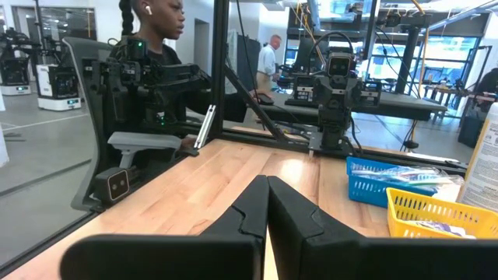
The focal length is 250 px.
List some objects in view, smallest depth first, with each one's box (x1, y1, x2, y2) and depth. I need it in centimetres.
1. yellow plastic basket: [387, 187, 498, 239], 43.2 cm
2. white container: [461, 103, 498, 212], 45.3 cm
3. blue plastic basket: [346, 157, 436, 208], 47.6 cm
4. clear plastic bag: [352, 166, 465, 201], 59.7 cm

